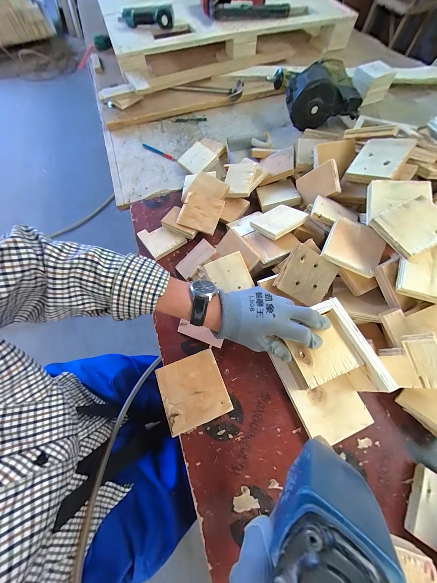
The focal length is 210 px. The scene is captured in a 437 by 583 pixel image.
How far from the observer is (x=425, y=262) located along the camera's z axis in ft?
1.041

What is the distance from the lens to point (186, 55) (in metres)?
0.750

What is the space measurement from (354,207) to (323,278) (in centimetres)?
20.7

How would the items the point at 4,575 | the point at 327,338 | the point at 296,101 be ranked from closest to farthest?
the point at 4,575 < the point at 327,338 < the point at 296,101

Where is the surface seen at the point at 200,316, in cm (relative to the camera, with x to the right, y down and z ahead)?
(-2.6, 3.5, 29.4)

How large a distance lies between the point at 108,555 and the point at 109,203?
4.693 ft

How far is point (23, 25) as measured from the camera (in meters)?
1.420

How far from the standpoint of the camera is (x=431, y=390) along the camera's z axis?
1.059 ft

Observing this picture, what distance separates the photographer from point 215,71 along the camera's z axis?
0.734 metres

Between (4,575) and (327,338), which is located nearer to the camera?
(4,575)

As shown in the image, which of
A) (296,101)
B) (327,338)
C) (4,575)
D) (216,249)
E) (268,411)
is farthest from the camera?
(296,101)

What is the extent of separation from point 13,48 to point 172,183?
210.3 centimetres

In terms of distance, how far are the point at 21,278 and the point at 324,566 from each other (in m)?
0.345

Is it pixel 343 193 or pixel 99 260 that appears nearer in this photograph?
pixel 99 260

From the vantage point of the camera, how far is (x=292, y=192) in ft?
1.649

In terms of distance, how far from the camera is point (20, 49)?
4.634 feet

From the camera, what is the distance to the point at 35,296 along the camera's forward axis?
10.91 inches

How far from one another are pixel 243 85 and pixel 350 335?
90.6 centimetres

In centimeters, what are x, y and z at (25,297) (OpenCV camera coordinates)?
(-25.0, 0.8, 26.9)

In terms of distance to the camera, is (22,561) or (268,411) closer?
(22,561)

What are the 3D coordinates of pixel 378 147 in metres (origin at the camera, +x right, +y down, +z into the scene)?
(0.319, -0.288, 0.414)

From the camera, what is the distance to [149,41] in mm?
625

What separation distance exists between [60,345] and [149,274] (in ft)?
2.934
